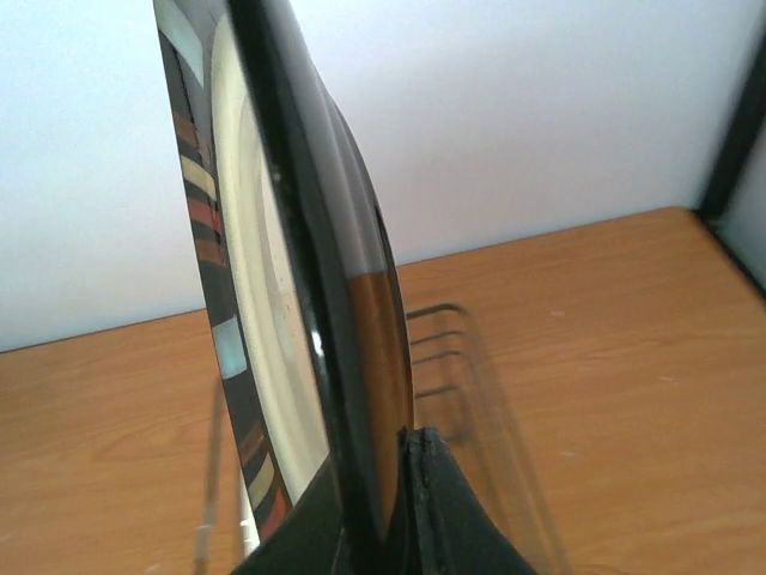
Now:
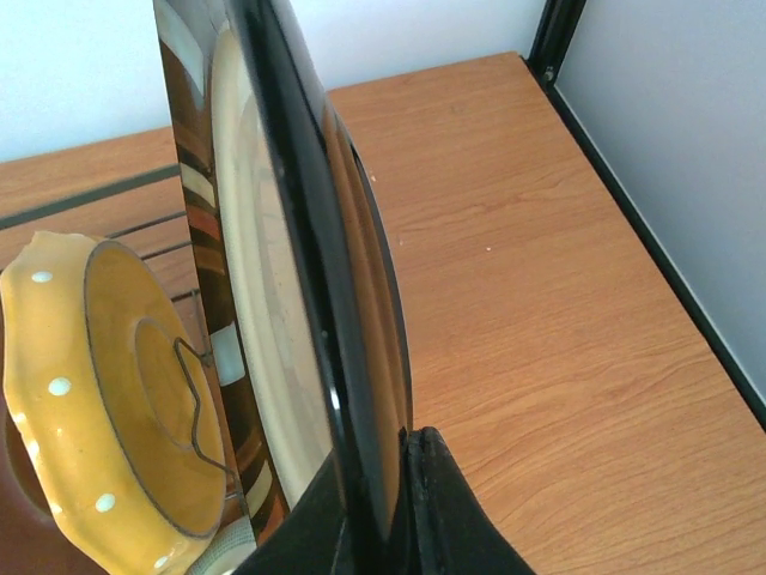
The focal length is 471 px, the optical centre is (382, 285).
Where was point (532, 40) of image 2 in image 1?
[699, 190]
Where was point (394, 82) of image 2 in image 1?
[570, 234]
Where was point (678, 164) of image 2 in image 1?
out of view
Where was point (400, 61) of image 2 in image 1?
[575, 218]
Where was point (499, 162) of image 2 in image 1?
[670, 302]
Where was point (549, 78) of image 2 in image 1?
[719, 225]
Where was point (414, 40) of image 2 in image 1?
[588, 202]
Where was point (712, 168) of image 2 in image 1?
out of view
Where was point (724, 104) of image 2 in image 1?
out of view
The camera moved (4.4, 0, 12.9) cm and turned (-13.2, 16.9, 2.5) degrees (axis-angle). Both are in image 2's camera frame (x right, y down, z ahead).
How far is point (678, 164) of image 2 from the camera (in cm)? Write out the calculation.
In image 1: out of view, so can't triangulate
Depth by eye ≈ 43.2 cm
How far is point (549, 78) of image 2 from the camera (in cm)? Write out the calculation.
In image 1: (719, 225)
Lens distortion: small
Corrected for the turn = (719, 225) rotated by (13.2, -16.9, -2.5) degrees = (548, 116)
Parallax in y = 116 - 78 = 38 px
Pixels from centre = 116 - 285 = -169 px
Depth = (focal length · move down - pixels from centre · move ahead) / parallax = (471 · 0 - (-169) · 12.9) / 38 = (0 - (-2180.1)) / 38 = 2180.1 / 38 = 57.4 cm
